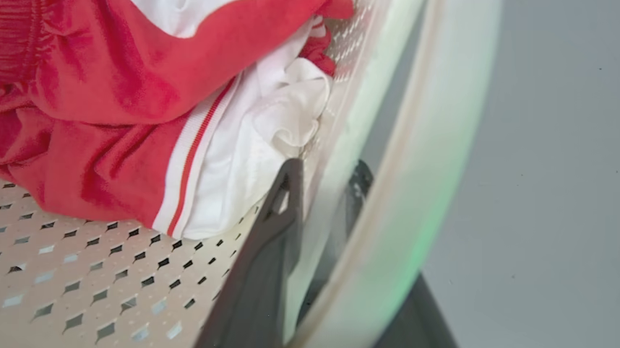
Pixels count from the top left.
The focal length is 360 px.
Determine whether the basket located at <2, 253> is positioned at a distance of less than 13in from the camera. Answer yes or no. yes
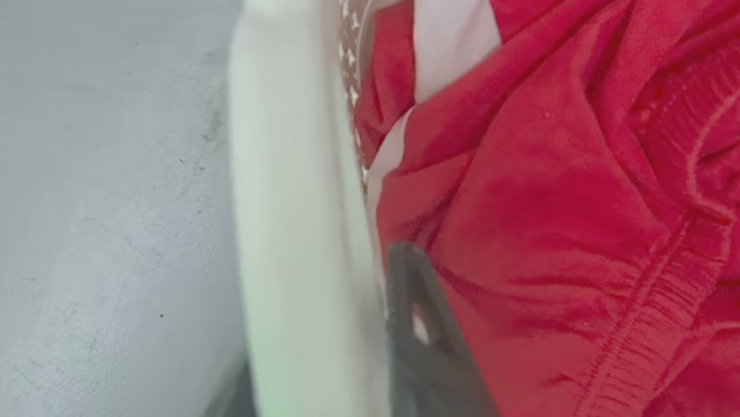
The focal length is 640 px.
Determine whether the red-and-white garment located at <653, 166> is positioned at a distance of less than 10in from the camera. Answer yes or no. yes
